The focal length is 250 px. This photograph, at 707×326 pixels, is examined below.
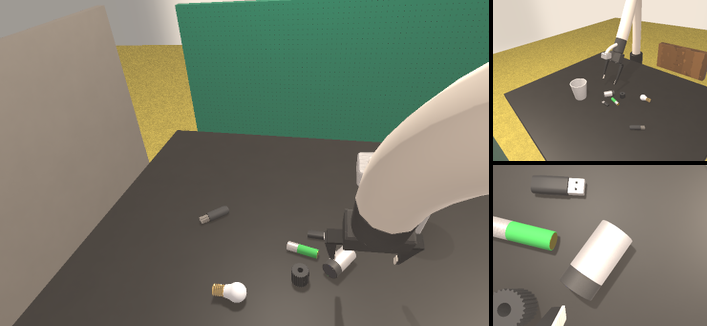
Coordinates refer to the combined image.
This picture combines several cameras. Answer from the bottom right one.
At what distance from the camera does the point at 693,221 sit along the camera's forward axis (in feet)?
0.605

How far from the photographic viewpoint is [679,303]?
6.92 inches

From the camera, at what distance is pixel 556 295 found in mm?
188

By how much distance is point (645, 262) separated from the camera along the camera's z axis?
0.184 m

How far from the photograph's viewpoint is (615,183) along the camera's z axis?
197 mm

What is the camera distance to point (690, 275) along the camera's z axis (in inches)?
7.00

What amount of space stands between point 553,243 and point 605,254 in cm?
4.5

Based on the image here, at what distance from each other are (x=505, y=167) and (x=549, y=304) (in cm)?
11.3

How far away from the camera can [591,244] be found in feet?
0.547

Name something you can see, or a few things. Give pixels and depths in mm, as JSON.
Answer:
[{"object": "USB stick", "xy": [557, 185], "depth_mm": 192}, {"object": "battery", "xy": [596, 260], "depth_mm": 163}, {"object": "gear", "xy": [501, 309], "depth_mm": 173}]

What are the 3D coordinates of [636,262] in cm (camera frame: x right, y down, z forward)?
(2.7, 1.3, 18.5)

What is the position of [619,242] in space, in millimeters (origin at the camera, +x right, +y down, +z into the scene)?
(13, -2, 165)

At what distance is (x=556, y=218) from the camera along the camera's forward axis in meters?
0.198
